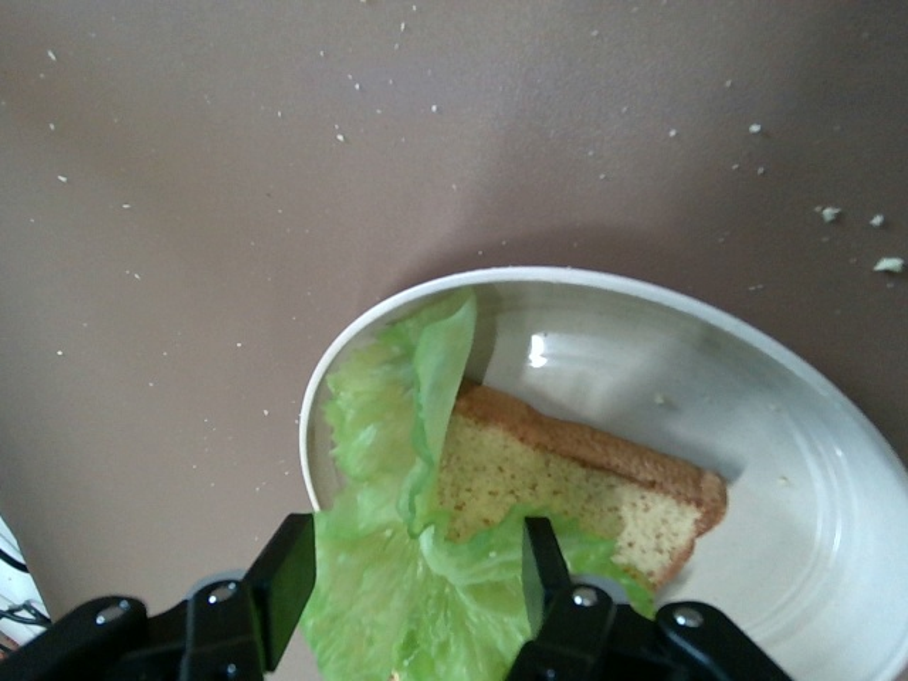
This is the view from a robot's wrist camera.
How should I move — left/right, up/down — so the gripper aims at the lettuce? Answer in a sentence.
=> Slide 0.003 m to the left and 0.027 m down.
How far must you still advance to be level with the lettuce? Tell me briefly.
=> 0.011 m ahead.
